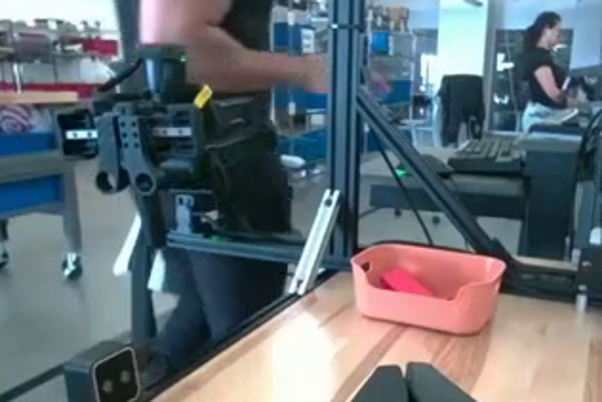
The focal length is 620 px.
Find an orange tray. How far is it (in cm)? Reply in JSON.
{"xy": [412, 309], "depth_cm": 65.0}
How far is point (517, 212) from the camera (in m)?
1.239
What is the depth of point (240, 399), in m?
0.500
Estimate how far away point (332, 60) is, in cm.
76.5
